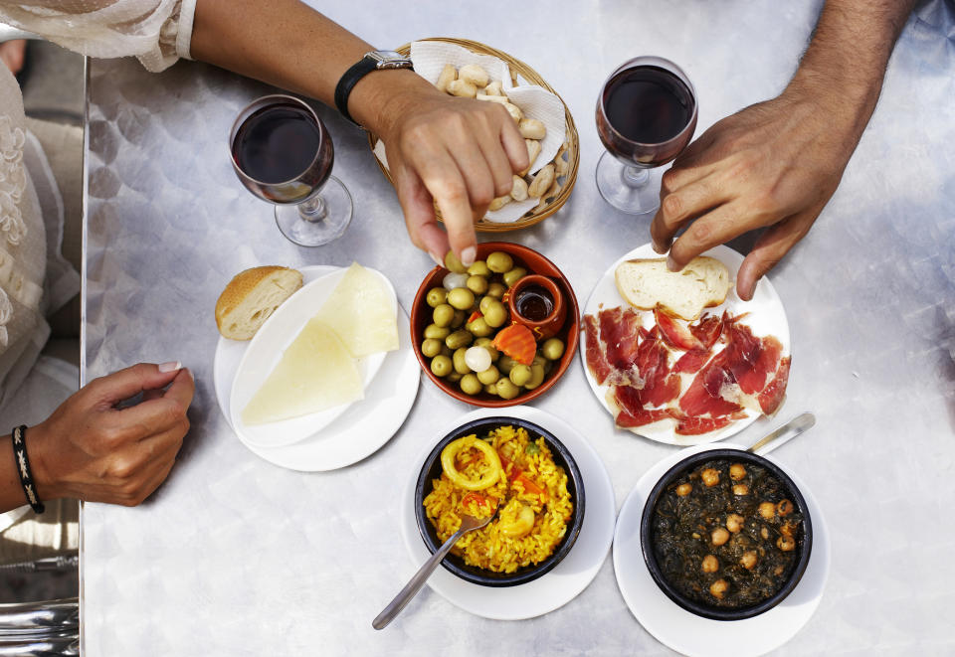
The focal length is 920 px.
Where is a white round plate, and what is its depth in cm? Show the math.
Location: (563, 571)
Edge pixels: (448, 600), (603, 467)
Size in pixels = √((603 − 448)² + (600 − 467)²) = 204 px
Actual size ≈ 17.1 cm
Depth = focal length × actual size / size in pixels = 920 × 17.1 / 204 = 77.1 cm
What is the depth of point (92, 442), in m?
0.75
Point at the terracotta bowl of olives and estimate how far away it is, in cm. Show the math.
Location: (492, 327)
Edge pixels: (415, 349), (576, 303)
Size in pixels = √((576 − 415)² + (349 − 303)²) = 167 px
Actual size ≈ 13.9 cm
Depth = focal length × actual size / size in pixels = 920 × 13.9 / 167 = 76.6 cm
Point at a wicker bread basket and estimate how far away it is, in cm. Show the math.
Location: (571, 140)
Edge pixels: (462, 39), (551, 214)
Size in pixels = √((551 − 462)² + (214 − 39)²) = 196 px
Actual size ≈ 16.5 cm
Depth = focal length × actual size / size in pixels = 920 × 16.5 / 196 = 77.4 cm
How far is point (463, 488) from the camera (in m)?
0.74
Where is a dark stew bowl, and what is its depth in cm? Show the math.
Location: (733, 541)
Edge pixels: (640, 527), (811, 543)
Size in pixels = √((811 − 640)² + (543 − 527)²) = 172 px
Actual size ≈ 13.4 cm
Depth = focal length × actual size / size in pixels = 920 × 13.4 / 172 = 71.7 cm
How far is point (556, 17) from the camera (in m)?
0.86
